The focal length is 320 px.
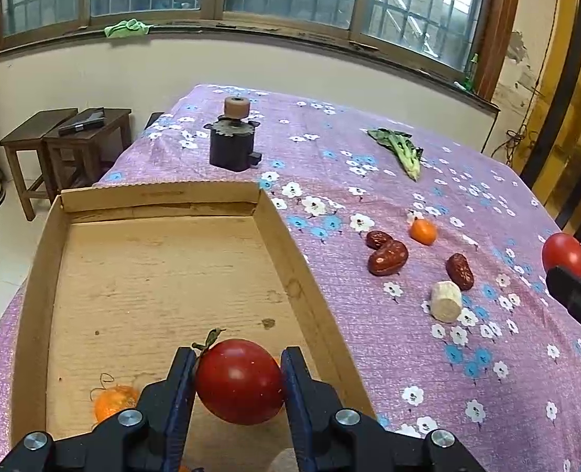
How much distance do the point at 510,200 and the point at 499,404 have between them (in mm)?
537

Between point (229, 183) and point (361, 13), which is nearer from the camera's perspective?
point (229, 183)

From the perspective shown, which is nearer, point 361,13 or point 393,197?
point 393,197

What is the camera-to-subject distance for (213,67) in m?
1.228

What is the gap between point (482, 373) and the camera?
0.250 metres

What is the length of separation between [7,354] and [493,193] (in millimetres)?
815

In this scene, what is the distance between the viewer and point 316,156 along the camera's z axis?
498 mm

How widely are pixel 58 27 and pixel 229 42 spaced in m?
0.921

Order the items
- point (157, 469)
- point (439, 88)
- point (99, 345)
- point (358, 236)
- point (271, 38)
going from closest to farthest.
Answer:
point (157, 469) → point (99, 345) → point (358, 236) → point (271, 38) → point (439, 88)

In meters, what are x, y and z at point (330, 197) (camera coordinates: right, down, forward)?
(0.051, -0.048, 0.406)

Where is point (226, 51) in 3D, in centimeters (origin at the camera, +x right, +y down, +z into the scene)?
(-23.4, -78.9, 118.8)

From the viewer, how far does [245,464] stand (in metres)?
0.156

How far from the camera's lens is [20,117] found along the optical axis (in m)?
1.216

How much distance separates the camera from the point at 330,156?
50.6cm

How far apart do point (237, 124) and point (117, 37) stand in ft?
3.965

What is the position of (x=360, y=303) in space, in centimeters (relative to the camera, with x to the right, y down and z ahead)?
(6.5, 5.9, 28.6)

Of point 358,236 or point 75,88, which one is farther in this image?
point 75,88

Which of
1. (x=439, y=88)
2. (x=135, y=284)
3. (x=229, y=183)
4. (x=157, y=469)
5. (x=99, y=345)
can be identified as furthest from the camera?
(x=439, y=88)

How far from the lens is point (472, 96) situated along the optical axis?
126.1 centimetres

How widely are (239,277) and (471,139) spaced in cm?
160.5

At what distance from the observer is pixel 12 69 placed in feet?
3.430

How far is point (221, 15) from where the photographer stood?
1.186 metres

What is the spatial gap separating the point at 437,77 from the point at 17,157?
6.364 ft
